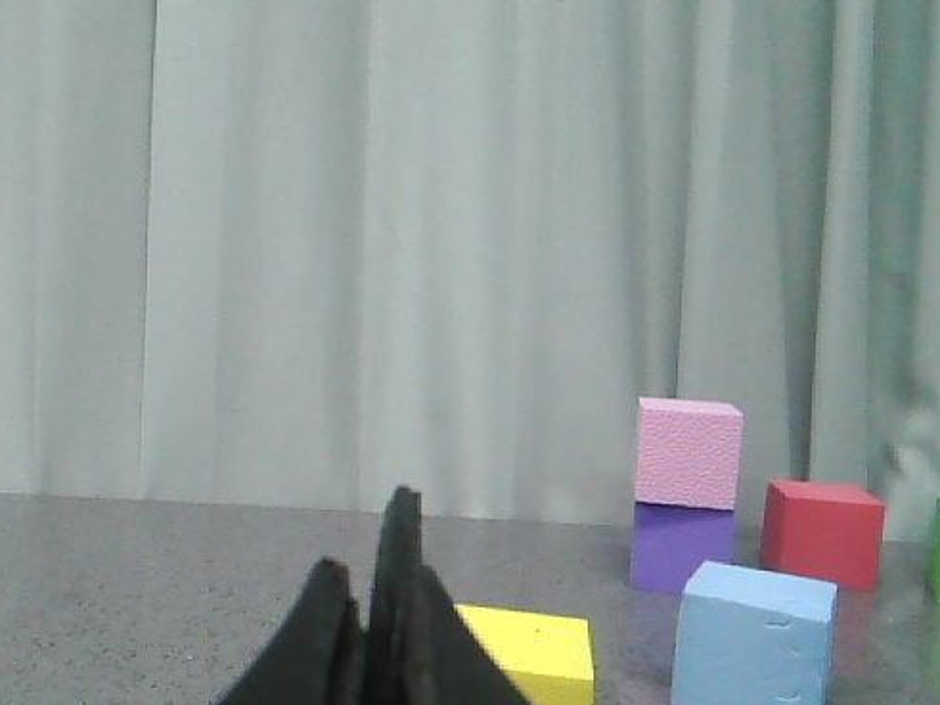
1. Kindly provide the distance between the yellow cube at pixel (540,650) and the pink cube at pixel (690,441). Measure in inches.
11.4
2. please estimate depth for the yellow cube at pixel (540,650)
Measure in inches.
13.4
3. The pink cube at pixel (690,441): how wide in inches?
2.4
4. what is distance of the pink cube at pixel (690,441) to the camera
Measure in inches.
23.1
